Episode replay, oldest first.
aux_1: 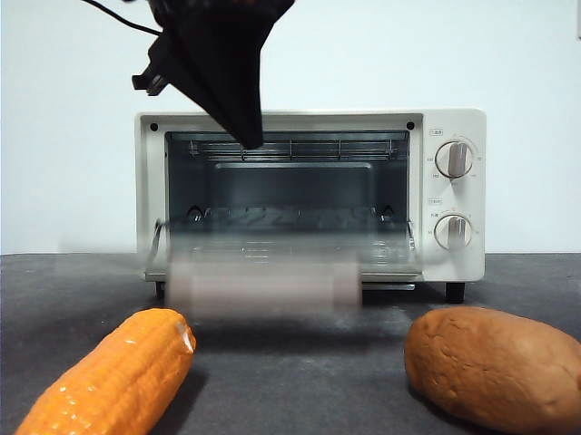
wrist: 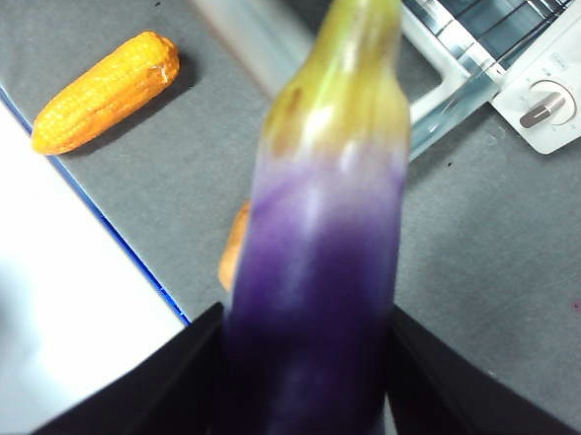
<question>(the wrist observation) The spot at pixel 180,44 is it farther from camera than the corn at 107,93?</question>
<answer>Yes</answer>
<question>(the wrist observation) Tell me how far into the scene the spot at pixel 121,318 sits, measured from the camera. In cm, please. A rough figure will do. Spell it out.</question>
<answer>Thirty-five centimetres</answer>
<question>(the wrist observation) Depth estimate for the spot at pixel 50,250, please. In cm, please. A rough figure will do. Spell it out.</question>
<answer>Thirty-six centimetres</answer>
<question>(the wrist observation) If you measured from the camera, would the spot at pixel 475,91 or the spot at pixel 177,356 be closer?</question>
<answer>The spot at pixel 177,356</answer>
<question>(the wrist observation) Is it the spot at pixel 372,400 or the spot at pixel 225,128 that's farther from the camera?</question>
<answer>The spot at pixel 225,128</answer>
